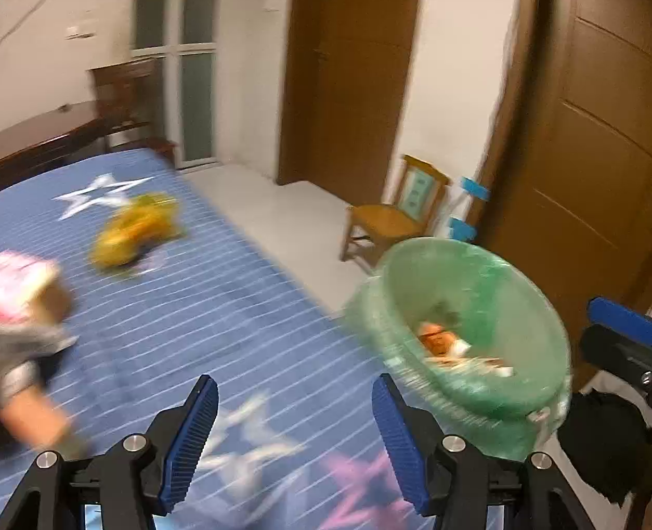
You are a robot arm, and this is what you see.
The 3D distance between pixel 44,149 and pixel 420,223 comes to 1.418 metres.
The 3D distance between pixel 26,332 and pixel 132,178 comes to 0.346 metres.
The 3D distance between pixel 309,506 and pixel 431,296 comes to 0.332 metres.
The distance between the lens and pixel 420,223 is 1.317 metres.
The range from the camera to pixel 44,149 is 0.621 metres.
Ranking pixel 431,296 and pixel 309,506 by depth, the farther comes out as pixel 431,296.
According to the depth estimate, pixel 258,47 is 1.737 metres from the camera.
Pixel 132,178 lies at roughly 0.414 metres from the camera.
